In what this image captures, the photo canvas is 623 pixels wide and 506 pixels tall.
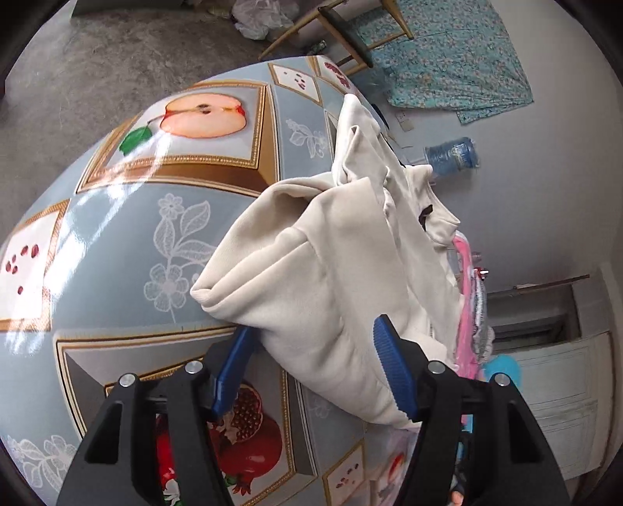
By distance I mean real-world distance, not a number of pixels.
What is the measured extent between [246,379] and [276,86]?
253 mm

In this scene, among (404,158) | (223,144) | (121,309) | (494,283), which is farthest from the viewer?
(494,283)

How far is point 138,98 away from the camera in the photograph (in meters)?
0.442

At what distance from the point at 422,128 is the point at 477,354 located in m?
1.603

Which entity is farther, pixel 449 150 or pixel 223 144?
pixel 449 150

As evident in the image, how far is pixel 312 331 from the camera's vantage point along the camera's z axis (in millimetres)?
118

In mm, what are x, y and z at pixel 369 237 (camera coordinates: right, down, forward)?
(36, -15, 147)

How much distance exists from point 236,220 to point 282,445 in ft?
0.452

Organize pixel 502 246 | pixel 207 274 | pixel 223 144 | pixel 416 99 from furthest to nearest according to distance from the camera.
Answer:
1. pixel 502 246
2. pixel 416 99
3. pixel 223 144
4. pixel 207 274

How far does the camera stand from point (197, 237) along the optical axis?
0.112m

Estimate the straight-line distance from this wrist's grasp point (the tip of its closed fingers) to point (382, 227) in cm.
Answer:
7.6

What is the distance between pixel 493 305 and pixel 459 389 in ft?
10.829

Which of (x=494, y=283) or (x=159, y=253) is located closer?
(x=159, y=253)

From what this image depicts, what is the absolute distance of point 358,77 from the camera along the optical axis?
1217mm

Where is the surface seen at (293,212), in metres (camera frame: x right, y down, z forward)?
(-0.012, -0.032, 0.152)

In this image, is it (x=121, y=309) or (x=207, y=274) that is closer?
(x=121, y=309)

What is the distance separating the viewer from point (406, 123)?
4.989 feet

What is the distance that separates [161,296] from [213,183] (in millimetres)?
70

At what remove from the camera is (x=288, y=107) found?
0.632ft

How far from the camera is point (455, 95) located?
1.181 meters

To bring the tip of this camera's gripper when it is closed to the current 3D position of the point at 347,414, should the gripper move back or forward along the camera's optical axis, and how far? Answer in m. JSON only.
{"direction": "forward", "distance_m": 0.035}

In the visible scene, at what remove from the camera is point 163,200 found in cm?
10.3

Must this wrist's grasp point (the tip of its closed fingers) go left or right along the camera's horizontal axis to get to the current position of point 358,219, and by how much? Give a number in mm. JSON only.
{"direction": "right", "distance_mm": 29}

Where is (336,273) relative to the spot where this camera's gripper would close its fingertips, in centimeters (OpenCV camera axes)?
(1.4, -2.8, 0.6)

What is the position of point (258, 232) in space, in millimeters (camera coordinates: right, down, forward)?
(-30, -16, 131)

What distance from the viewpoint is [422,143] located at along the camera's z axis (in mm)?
1594

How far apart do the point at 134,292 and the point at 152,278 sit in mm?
11
